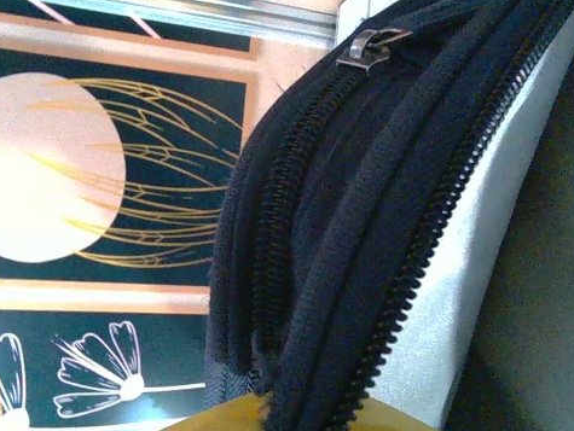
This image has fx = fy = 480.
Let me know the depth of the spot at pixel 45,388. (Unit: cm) 66.1
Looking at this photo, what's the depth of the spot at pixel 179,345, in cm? 70.9
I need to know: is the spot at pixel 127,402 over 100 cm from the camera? No
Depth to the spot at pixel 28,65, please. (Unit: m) 0.631
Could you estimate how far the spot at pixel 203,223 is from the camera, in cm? 70.7
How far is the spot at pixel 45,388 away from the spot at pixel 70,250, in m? 0.202
